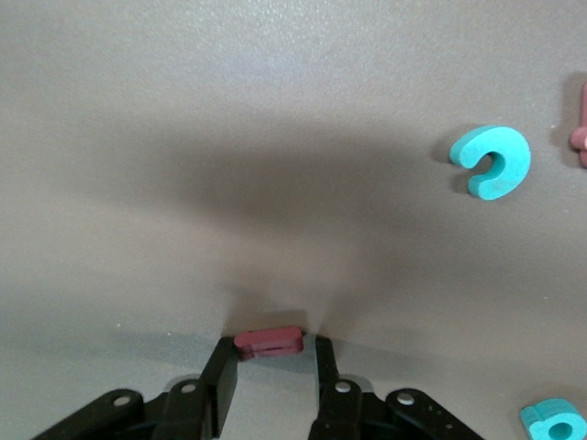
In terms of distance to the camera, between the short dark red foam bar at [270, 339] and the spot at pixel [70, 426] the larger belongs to the short dark red foam bar at [270, 339].
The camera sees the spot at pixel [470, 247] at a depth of 5 in.
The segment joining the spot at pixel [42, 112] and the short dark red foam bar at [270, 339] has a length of 5 in.
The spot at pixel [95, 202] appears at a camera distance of 5 in.
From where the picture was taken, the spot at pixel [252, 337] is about 6 in away.
